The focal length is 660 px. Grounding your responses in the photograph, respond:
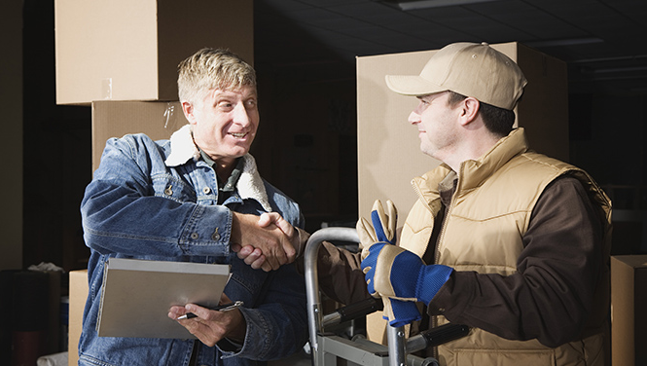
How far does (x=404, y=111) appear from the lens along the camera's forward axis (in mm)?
2009

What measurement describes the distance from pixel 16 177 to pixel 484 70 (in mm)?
3553

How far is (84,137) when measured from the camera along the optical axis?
7.39 m

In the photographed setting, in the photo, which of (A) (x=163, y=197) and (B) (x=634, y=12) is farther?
(B) (x=634, y=12)

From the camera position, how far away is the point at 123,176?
4.83ft

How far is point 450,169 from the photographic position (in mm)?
1569

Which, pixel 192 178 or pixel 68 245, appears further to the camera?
pixel 68 245

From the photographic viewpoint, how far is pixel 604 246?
1.33 meters

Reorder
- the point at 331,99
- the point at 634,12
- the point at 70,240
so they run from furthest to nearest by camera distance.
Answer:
the point at 331,99 → the point at 70,240 → the point at 634,12

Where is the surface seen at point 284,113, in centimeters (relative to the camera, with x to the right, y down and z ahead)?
(-54, -96, 907)

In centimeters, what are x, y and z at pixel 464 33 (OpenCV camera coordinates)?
(140, -148, 654)

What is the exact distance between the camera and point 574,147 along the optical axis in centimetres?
1135

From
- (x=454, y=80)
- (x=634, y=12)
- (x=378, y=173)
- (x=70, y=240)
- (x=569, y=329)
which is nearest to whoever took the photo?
(x=569, y=329)

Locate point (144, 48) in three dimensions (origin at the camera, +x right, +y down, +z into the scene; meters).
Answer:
(-0.54, -0.41, 1.98)

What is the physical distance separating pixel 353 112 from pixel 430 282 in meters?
9.10

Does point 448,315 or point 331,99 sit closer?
point 448,315

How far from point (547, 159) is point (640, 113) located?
10905 millimetres

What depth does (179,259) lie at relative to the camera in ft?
4.98

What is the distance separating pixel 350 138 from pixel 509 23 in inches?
167

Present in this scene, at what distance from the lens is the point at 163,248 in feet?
4.61

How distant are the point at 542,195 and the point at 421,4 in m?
4.56

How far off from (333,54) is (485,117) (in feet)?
20.7

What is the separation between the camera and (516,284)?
3.83ft
